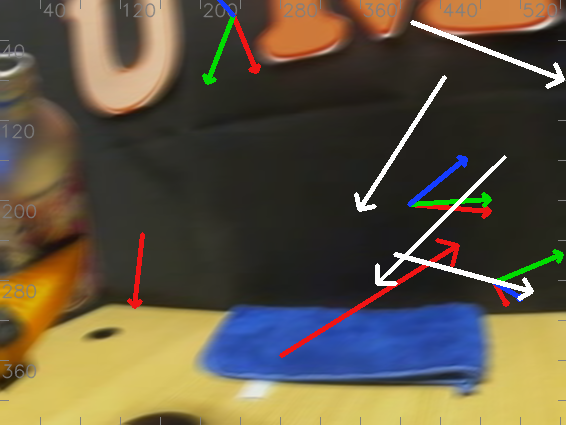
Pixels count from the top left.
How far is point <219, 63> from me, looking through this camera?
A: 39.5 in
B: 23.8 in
B
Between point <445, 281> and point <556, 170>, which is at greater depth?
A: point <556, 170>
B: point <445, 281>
B
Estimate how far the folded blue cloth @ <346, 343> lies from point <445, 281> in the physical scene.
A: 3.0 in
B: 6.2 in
B
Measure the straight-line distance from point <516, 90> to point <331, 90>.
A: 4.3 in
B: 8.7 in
B
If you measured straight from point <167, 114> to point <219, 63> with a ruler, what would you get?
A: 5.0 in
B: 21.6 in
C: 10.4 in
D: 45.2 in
A
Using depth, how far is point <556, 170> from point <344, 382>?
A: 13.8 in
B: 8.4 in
A
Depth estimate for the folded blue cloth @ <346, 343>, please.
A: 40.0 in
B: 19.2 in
B
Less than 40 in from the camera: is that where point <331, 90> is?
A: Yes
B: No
A
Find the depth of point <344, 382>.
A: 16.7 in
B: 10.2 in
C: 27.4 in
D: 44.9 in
A
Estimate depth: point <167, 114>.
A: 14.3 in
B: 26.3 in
B
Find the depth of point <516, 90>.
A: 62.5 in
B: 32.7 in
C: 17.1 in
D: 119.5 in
C
